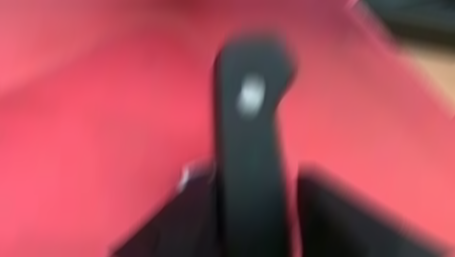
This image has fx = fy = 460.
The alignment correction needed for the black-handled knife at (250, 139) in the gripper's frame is 0.4 cm to the left and 1.7 cm up.
